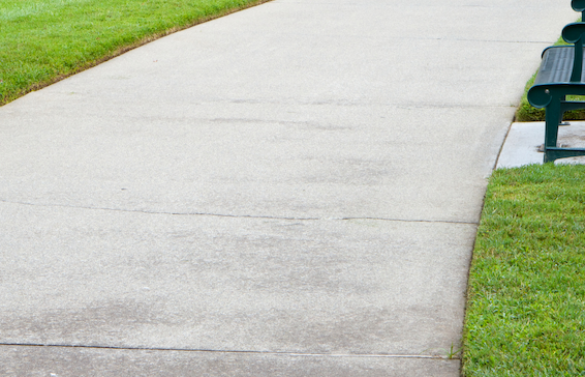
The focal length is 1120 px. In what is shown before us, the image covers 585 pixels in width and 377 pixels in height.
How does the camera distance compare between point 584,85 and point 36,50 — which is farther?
point 36,50

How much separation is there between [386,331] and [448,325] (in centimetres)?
24

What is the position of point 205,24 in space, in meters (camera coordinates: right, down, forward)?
(-0.89, -1.67, 11.35)

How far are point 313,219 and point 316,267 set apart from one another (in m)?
0.70

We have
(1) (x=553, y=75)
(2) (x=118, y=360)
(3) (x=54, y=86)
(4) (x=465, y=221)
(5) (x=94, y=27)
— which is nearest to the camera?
(2) (x=118, y=360)

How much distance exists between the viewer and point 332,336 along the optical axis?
13.4ft

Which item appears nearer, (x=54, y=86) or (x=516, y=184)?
(x=516, y=184)

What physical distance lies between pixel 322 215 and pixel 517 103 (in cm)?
303

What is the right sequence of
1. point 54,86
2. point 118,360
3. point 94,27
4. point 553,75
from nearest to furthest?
point 118,360
point 553,75
point 54,86
point 94,27

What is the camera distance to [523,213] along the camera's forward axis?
5338 millimetres

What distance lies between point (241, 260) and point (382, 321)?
88 cm

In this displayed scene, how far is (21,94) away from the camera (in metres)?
8.28

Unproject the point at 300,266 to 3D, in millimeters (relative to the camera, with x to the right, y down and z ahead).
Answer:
(32, 336, 4811)

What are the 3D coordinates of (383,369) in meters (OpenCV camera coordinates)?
(0.31, 0.62, 3.84)

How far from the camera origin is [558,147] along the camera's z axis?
6.53 meters

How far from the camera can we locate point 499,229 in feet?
16.9

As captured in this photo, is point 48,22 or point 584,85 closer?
point 584,85

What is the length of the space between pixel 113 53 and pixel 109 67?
54cm

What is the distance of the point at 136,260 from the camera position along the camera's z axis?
486 centimetres

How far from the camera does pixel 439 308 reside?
4.37 meters

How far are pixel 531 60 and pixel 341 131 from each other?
2.99 meters

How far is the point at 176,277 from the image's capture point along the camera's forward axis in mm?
4665

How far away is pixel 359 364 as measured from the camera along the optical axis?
3871mm
